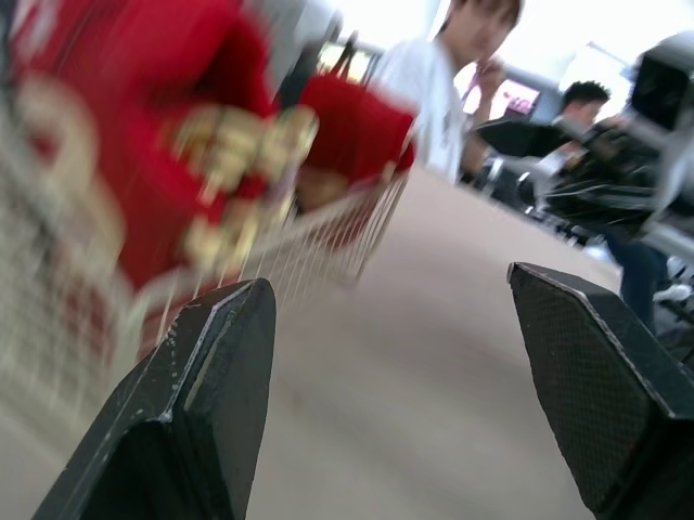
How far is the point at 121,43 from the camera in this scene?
10.4cm

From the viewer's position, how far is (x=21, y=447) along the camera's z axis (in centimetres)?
17.5

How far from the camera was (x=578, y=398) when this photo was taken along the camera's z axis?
7.2 cm

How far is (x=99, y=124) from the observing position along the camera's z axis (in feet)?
0.363

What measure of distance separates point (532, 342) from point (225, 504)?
0.067 m

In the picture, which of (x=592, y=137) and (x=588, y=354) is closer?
(x=588, y=354)

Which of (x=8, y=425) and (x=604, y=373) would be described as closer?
(x=604, y=373)

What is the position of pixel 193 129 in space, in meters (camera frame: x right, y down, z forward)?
(-0.049, -0.039, 0.133)

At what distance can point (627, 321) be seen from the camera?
67 mm

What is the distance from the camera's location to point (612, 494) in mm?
64

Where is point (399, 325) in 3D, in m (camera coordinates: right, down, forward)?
(0.039, 0.056, 0.348)

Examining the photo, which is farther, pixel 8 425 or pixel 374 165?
pixel 374 165

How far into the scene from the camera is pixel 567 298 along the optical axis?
0.075 m

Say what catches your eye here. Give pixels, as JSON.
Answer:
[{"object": "red shoes", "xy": [164, 163]}]

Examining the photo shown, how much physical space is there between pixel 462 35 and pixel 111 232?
3.726ft

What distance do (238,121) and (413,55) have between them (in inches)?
39.75

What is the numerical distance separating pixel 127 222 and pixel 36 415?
0.125m

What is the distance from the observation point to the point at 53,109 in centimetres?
11.2
